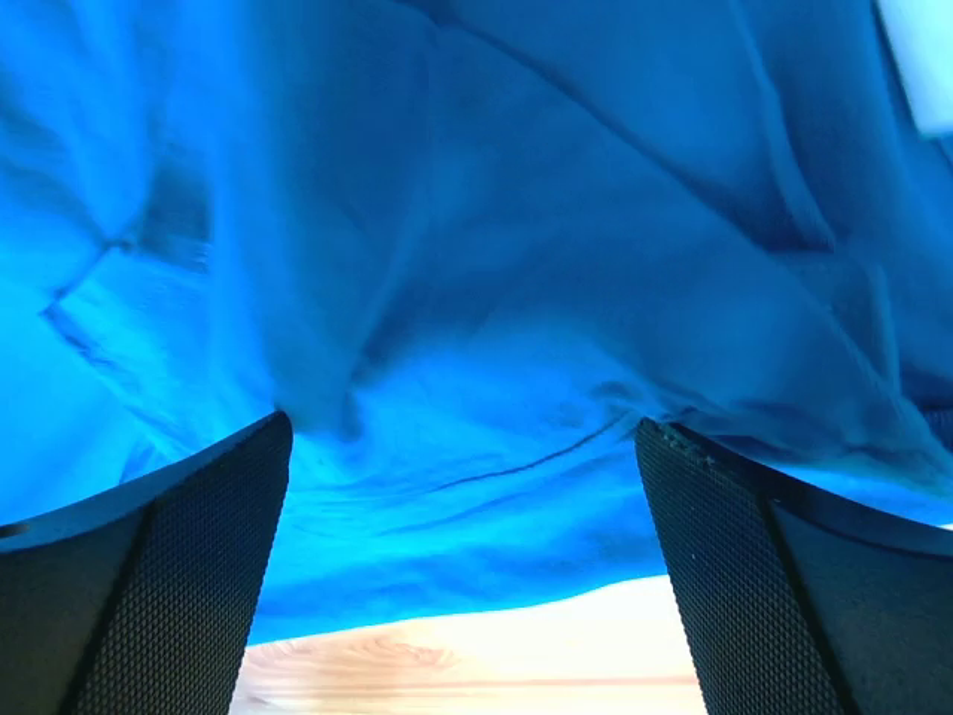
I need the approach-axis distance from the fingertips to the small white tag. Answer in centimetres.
1.2 centimetres.
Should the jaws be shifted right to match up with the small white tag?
Yes.
